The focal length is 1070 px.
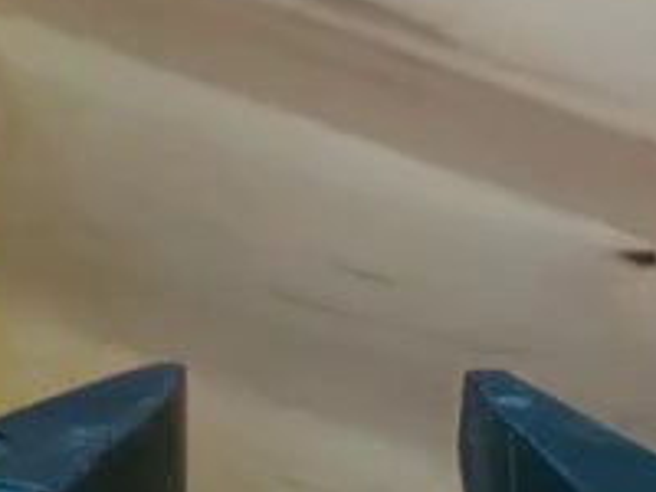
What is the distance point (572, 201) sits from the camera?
0.581ft

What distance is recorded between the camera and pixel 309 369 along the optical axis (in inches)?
6.56

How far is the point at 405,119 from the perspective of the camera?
17.6 centimetres

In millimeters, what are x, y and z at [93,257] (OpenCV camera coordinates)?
(-37, 2, 166)

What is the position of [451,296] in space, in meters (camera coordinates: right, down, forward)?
(0.019, 0.008, 0.172)

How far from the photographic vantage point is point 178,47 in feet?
0.570

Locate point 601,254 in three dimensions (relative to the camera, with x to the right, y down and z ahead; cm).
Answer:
(4.4, 0.1, 17.6)

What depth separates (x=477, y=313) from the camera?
6.76 inches

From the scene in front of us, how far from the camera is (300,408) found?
165 millimetres

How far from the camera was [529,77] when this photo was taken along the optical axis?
0.180 m

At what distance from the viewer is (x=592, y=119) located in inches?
7.09

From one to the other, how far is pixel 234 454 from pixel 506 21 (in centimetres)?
8.5

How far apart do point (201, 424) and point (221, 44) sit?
0.203ft

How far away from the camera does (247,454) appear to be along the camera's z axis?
16.3 cm

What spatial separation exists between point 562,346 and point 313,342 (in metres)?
0.040
